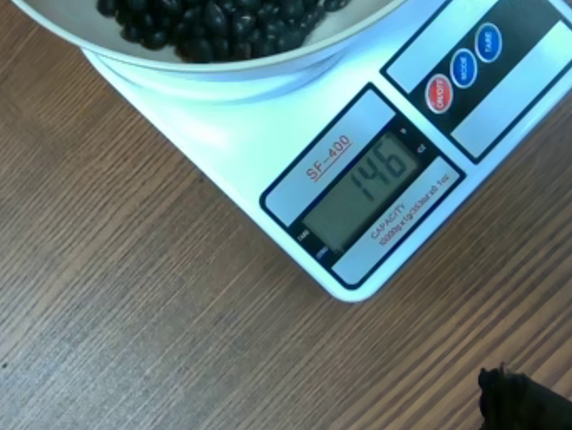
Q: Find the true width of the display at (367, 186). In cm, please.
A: 2.1
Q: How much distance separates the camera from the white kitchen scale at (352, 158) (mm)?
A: 223
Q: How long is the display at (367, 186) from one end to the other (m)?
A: 0.051
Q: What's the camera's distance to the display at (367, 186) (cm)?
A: 22.3
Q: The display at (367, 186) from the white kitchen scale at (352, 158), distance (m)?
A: 0.013
